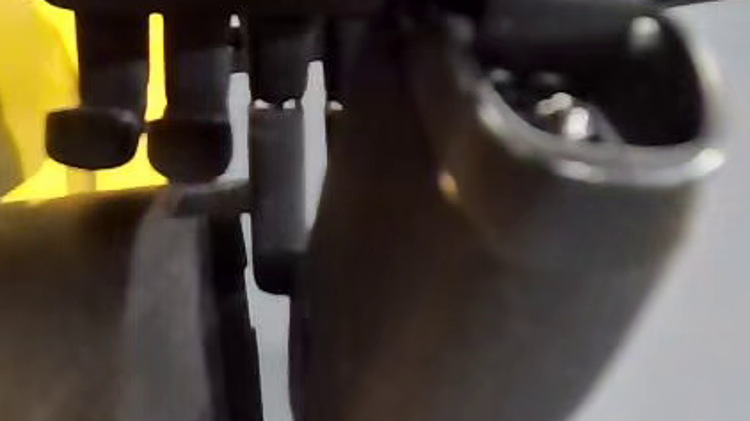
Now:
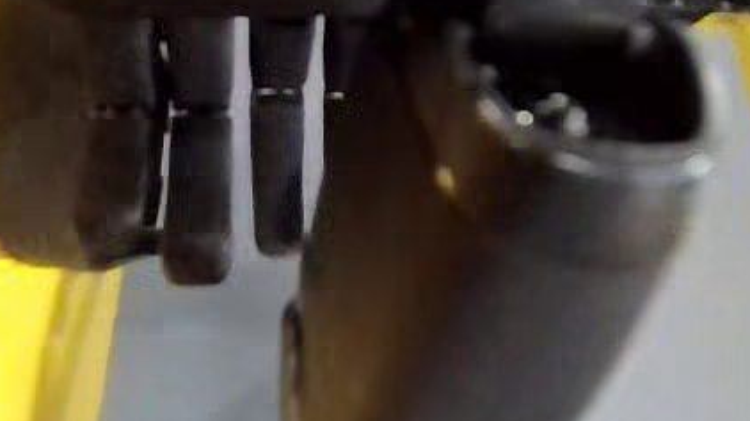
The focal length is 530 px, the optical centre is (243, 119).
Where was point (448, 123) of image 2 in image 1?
on the gripper
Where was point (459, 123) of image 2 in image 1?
on the gripper
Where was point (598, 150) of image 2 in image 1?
on the gripper
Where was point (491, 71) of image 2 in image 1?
on the gripper
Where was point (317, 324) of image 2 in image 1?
on the gripper
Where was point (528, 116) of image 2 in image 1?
on the gripper
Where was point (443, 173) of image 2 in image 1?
on the gripper
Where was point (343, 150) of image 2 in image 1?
on the gripper
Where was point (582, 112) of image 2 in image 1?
on the gripper
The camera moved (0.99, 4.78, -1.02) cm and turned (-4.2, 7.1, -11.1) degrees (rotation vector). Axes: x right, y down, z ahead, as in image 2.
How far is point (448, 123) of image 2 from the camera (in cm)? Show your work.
Match in image 1: it moves with the camera, so can't triangulate
Estimated depth ~ 4.8 cm
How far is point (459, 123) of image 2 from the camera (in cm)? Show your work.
Match in image 1: it moves with the camera, so can't triangulate
Estimated depth ~ 4.7 cm
